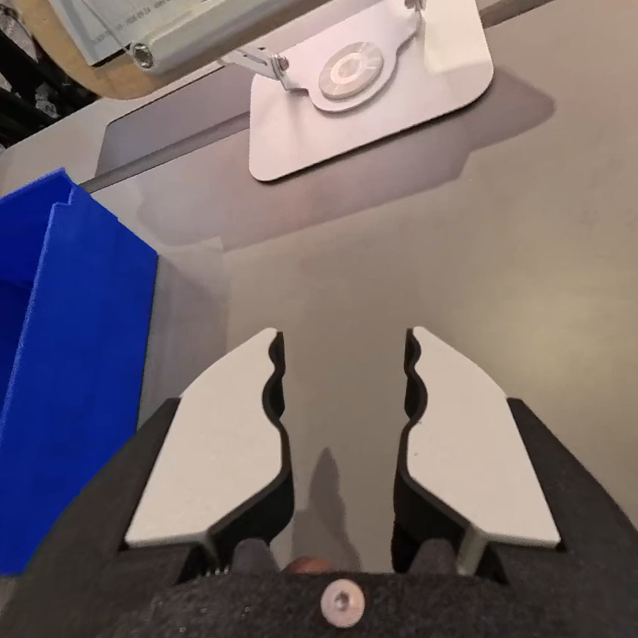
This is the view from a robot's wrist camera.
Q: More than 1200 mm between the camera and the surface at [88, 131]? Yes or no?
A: No.
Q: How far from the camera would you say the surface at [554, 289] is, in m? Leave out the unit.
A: 0.210
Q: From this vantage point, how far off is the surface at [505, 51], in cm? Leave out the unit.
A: 29.5
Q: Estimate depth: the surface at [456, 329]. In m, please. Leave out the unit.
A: 0.228
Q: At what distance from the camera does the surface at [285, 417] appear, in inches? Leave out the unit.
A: 10.2
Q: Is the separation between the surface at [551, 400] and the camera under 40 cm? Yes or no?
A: Yes.
